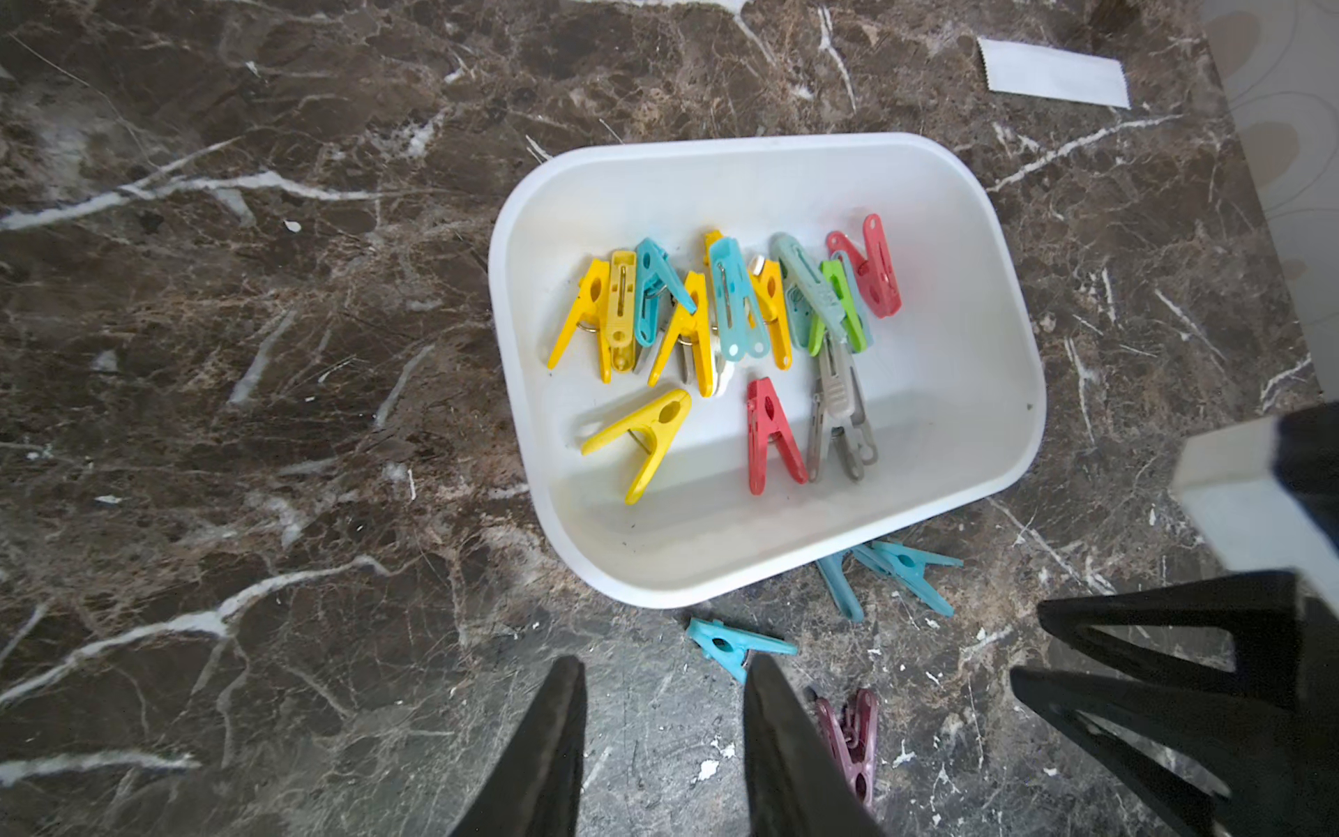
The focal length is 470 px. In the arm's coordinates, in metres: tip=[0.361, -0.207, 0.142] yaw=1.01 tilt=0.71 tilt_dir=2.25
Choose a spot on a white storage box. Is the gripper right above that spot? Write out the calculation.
White storage box: at (725, 146)
Going straight down, the gripper lands at: (585, 592)
Gap right in the picture: about 0.043 m
Gap up in the picture: about 0.172 m
Picture right, in the arm's axes = (cos(yaw), sin(yaw)) = (cos(1.01), sin(1.01)) = (0.532, 0.847)
Picture up, in the arm's axes = (-sin(yaw), cos(yaw)) = (-0.847, 0.532)
Move = gap right * picture right + gap up * picture up = 0.043 * (0.532, 0.847) + 0.172 * (-0.847, 0.532) = (-0.123, 0.128) m
Goal = tip + move = (0.361, -0.207) + (-0.123, 0.128) = (0.238, -0.079) m
Length of the move = sqrt((-0.123)^2 + 0.128^2) = 0.178 m
Lined up (within 0.02 m)? 0.178 >= 0.02, so no
